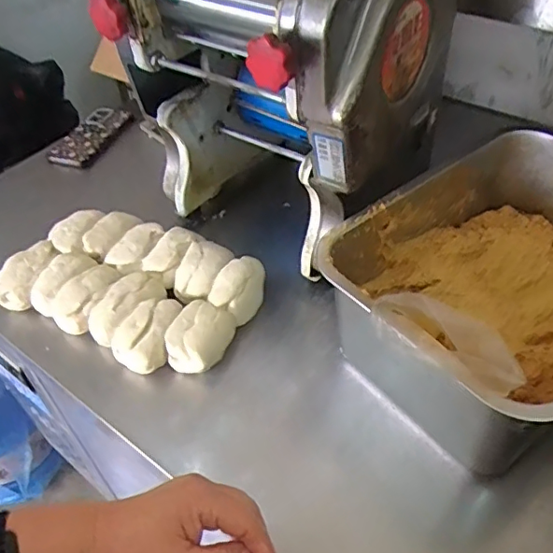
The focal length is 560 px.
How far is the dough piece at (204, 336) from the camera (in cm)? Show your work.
Edge pixels: (199, 299), (199, 373)
True size ~ 8.3 cm
Size in pixels = 373 - 299 = 74 px
Distance = focal length * true size / size in pixels = 560 * 8.3 / 74 = 62.8 cm
